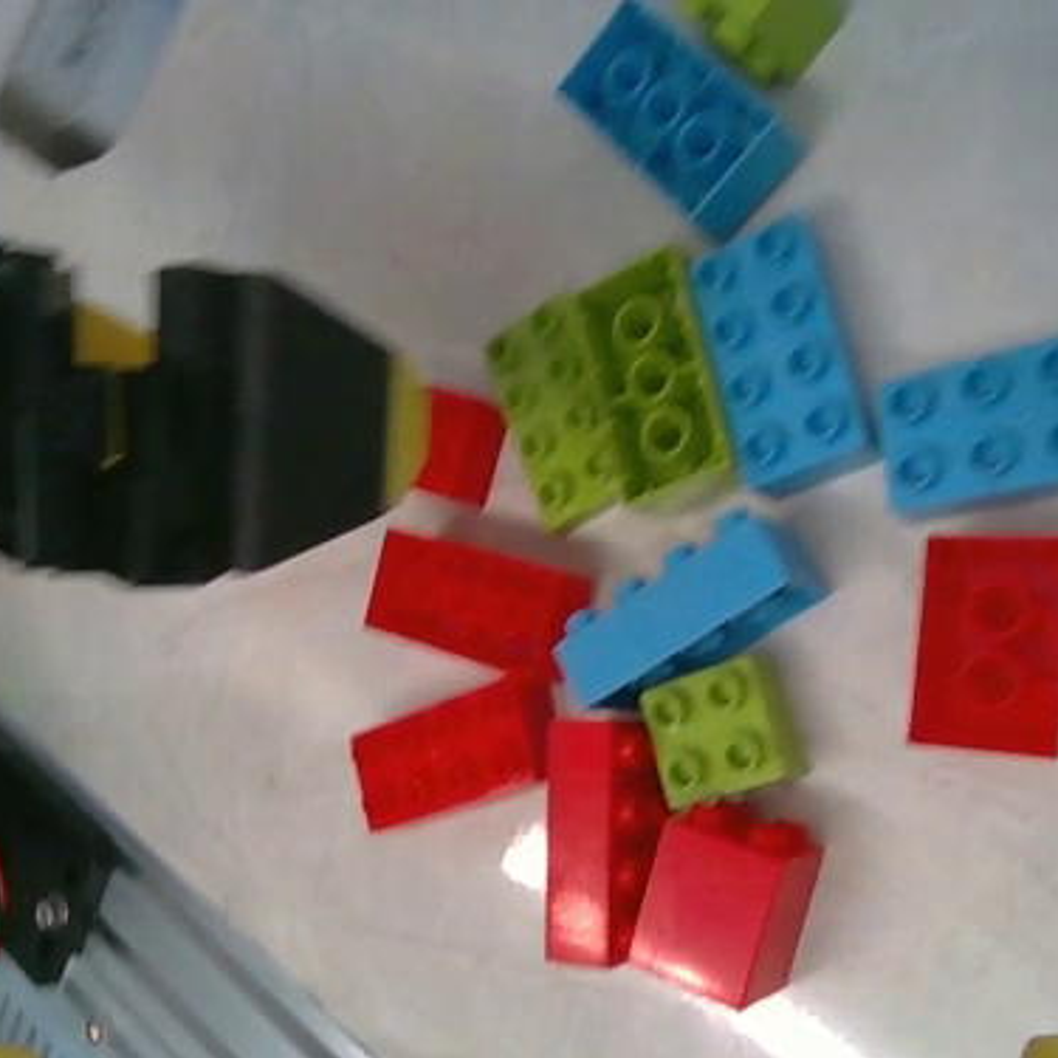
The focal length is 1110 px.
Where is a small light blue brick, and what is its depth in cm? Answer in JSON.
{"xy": [782, 359], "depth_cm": 27.2}
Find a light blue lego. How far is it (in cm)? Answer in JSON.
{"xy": [675, 111], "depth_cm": 29.6}
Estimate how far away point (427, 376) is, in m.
0.359
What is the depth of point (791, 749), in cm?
27.8
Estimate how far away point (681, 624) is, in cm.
27.2
